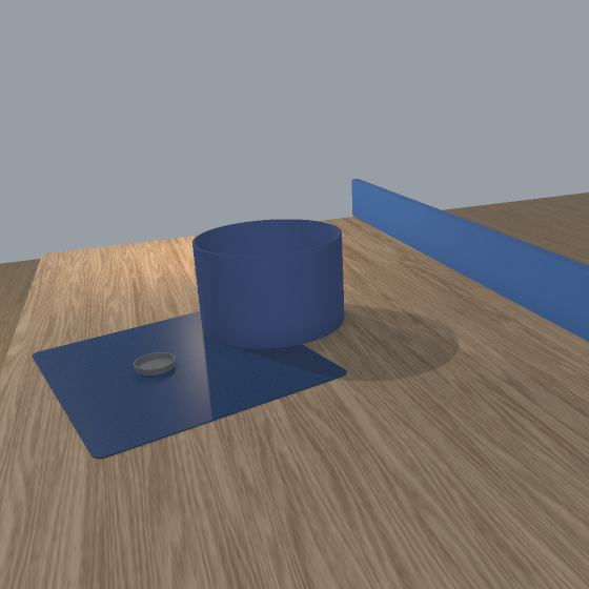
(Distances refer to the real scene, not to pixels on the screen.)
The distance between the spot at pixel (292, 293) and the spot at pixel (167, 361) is 21.7 cm.
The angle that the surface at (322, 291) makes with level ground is 90°.
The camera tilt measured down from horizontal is 19°.
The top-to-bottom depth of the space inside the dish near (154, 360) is 0.8 cm.
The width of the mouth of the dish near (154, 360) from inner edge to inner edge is 5.9 cm.
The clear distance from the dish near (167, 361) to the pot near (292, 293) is 8.8 cm.
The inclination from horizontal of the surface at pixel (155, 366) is 6°.
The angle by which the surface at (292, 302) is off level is 90°.
